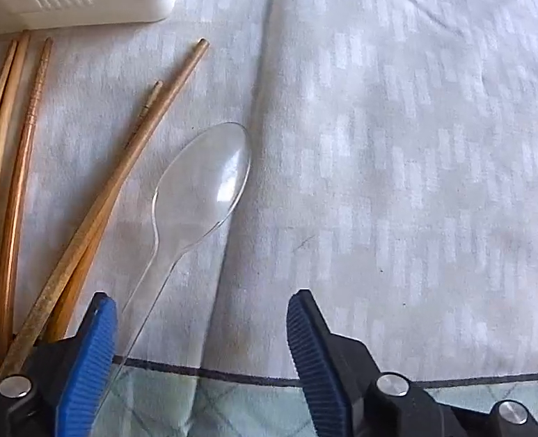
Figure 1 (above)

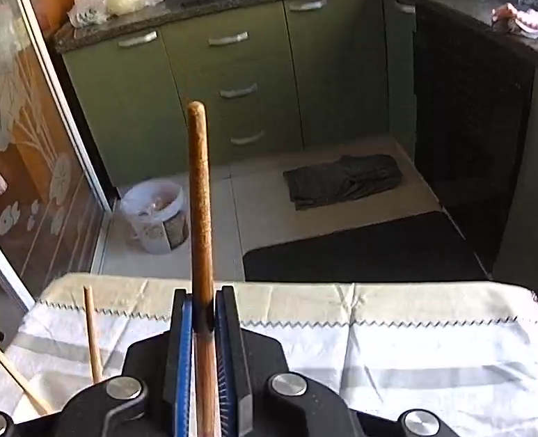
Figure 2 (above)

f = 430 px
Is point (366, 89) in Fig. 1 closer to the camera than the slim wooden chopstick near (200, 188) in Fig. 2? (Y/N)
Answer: N
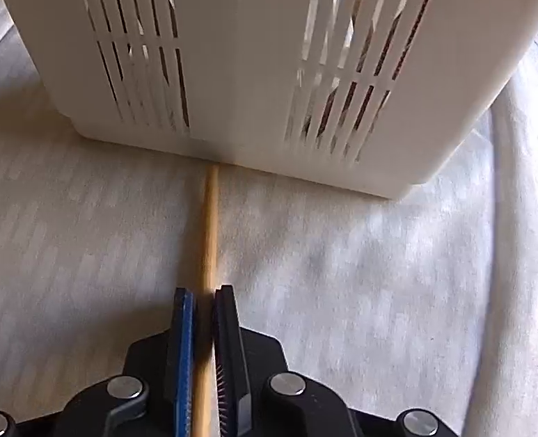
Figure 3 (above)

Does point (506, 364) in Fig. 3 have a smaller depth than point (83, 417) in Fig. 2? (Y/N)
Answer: N
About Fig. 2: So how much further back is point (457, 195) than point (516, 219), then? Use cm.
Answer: 34.3 centimeters
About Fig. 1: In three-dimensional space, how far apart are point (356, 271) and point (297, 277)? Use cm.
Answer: 2.1 centimeters
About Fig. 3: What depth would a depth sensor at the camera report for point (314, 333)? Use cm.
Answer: 12.9 centimeters
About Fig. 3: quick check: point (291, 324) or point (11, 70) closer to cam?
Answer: point (291, 324)
